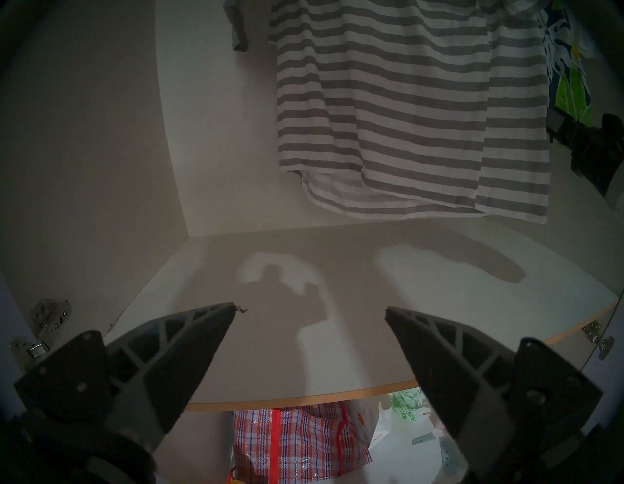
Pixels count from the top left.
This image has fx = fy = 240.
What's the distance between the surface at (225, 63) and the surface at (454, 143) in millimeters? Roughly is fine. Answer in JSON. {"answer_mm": 542}
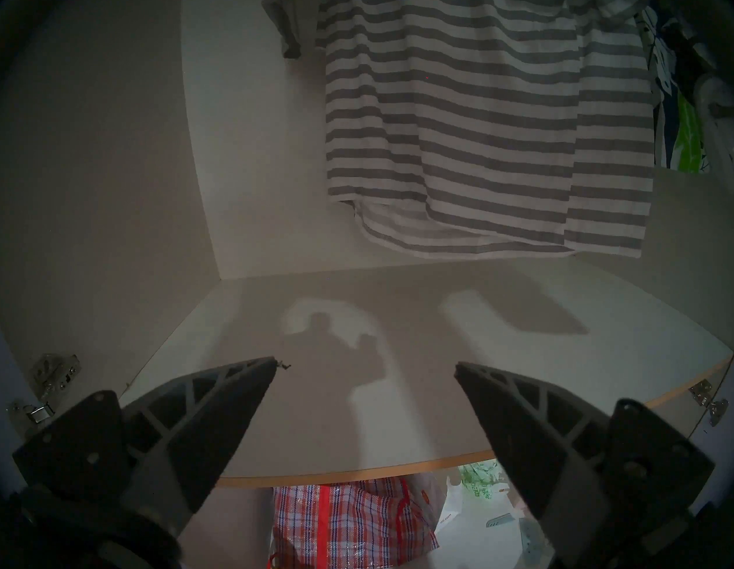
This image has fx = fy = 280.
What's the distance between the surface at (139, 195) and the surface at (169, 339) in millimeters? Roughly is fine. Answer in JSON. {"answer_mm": 240}
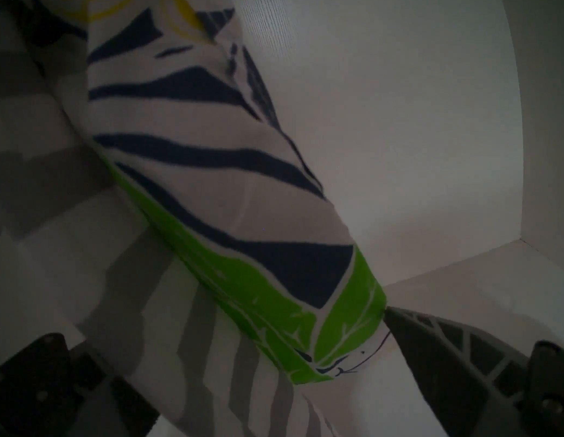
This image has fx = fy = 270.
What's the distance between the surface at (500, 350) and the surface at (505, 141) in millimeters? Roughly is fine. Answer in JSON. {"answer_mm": 576}
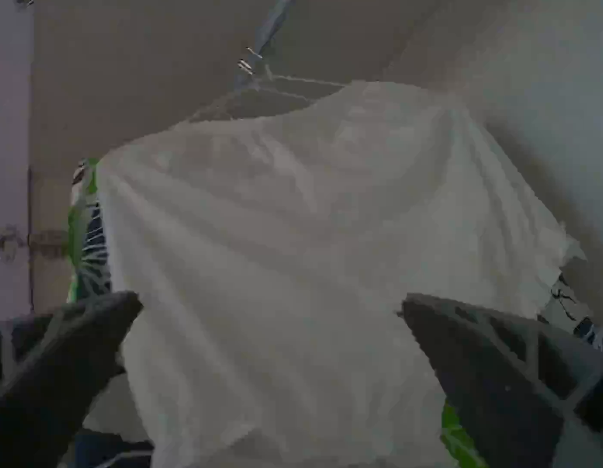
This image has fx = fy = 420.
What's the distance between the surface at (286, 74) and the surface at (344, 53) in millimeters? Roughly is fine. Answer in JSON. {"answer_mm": 91}
